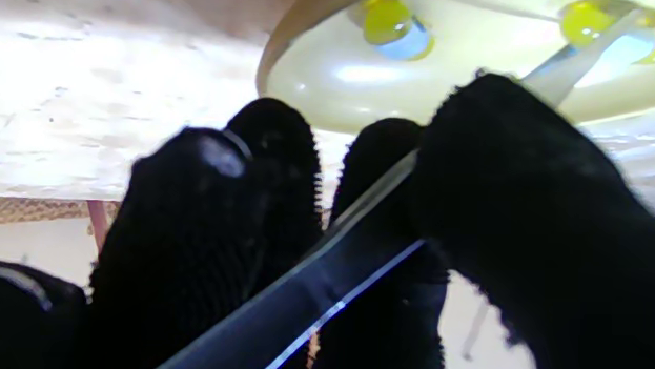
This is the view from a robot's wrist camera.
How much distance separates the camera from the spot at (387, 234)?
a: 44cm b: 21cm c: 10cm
c
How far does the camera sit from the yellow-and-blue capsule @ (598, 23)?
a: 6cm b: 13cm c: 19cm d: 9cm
b
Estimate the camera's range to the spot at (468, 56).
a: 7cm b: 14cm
b
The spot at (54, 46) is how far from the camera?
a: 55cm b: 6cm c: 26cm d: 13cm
d
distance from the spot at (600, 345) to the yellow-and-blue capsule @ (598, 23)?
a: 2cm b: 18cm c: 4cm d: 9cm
d
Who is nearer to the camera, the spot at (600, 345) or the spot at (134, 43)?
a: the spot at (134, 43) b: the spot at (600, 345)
b
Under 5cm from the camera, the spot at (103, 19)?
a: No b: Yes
a
